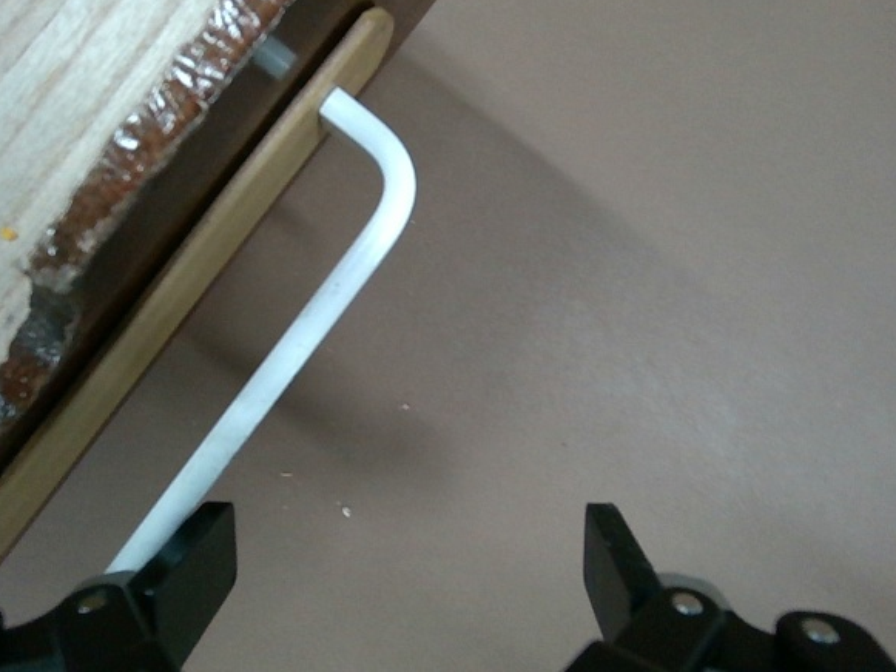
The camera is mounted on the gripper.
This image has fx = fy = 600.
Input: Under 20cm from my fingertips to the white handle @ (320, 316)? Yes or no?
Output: Yes.
